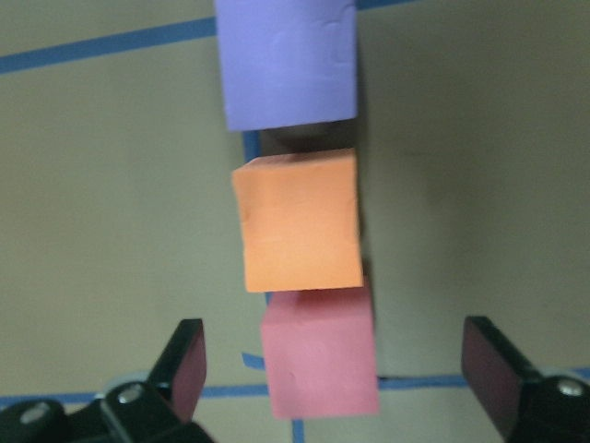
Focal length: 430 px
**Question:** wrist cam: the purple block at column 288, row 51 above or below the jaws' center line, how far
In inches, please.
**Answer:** Move 4.1 inches up.

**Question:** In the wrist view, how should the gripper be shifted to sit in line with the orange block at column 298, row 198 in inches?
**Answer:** Shift 0.6 inches left and 1.6 inches up.

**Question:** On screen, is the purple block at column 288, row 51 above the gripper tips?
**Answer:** Yes.

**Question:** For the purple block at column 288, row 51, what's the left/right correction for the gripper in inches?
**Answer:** Should be 0.7 inches left.

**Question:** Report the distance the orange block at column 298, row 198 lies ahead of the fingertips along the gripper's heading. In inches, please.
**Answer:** The orange block at column 298, row 198 is 1.7 inches ahead.

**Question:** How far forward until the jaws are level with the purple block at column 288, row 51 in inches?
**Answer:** About 2.0 inches.

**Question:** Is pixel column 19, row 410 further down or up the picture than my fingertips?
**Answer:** Pixel column 19, row 410 is further down in the picture.

